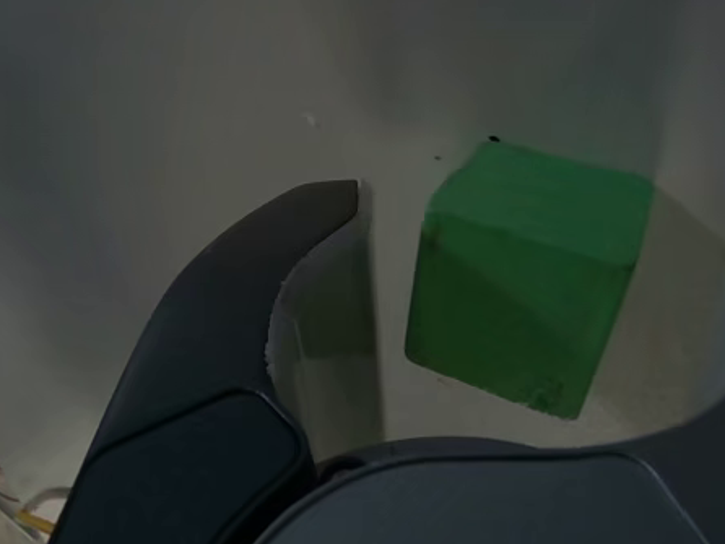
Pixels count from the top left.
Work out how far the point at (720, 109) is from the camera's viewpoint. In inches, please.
approx. 4.9 in
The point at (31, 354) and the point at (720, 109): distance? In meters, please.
approx. 0.310 m
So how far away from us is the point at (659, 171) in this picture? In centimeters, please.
approx. 13.6 cm
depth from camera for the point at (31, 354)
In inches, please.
approx. 12.3 in
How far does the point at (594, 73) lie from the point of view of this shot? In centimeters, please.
approx. 13.2 cm
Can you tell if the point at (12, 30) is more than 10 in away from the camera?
no
